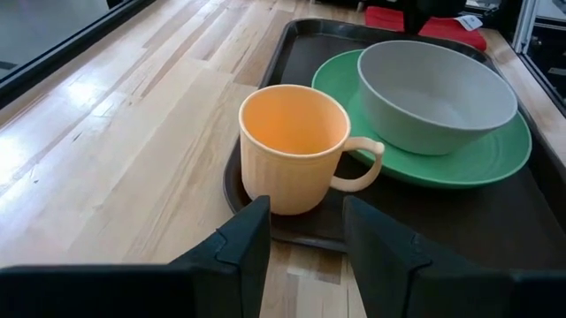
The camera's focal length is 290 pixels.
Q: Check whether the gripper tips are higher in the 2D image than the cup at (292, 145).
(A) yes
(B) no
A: (B) no
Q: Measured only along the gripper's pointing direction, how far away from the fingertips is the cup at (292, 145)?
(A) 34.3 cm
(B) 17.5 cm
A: (B) 17.5 cm
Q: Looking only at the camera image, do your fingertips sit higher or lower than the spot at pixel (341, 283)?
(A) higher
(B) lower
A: (A) higher
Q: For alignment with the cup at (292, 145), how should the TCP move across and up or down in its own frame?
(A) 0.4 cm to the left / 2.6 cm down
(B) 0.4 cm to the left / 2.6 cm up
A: (A) 0.4 cm to the left / 2.6 cm down
